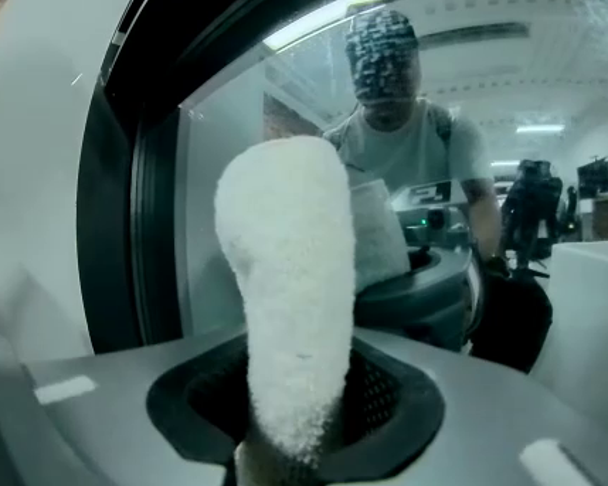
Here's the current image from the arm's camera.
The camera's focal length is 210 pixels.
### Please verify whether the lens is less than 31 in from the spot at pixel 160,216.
yep

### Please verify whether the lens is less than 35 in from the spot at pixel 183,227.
yep

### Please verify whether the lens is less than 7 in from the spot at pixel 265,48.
nope

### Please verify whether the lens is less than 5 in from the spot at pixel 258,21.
nope

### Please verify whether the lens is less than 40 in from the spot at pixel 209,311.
yep

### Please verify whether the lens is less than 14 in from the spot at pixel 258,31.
yep

